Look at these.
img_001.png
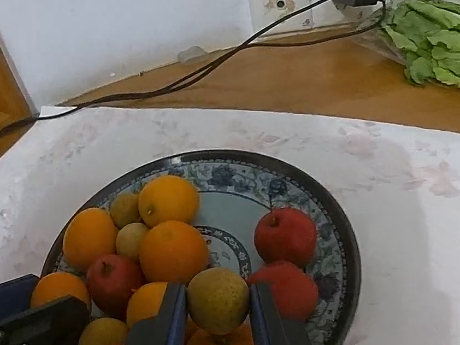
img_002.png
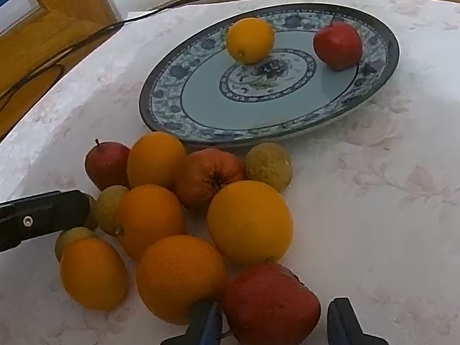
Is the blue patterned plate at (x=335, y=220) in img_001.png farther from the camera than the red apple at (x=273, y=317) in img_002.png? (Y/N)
Y
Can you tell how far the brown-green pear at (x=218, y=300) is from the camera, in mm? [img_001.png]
112 mm
